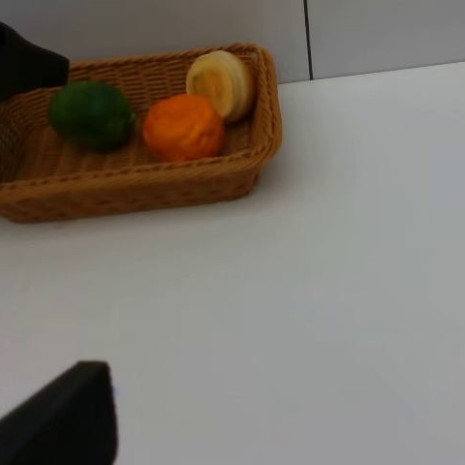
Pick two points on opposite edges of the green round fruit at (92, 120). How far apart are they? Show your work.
Physical size ≈ 6.5 cm
Edges: (92, 81), (92, 149)
Apparent size = 149 - 81 = 68 px
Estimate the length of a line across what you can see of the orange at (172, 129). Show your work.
Physical size ≈ 7.4 cm
Edges: (144, 134), (222, 121)
Apparent size = √((222 - 144)² + (134 - 121)²) = 79 px
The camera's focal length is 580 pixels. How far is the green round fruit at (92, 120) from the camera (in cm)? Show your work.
Depth = focal length × physical size / apparent size = 580 × 6.5 / 68 = 55.4 cm
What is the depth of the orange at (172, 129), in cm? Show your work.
Depth = focal length × physical size / apparent size = 580 × 7.4 / 79 = 54.3 cm
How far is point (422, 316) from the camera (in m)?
0.441
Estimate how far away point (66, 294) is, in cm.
48.5
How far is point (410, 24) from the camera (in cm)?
64.2
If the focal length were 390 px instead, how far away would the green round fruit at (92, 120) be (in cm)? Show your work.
Depth = focal length × physical size / apparent size = 390 × 6.5 / 68 = 37.3 cm
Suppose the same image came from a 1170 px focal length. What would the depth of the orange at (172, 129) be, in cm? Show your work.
Depth = focal length × physical size / apparent size = 1170 × 7.4 / 79 = 109.6 cm
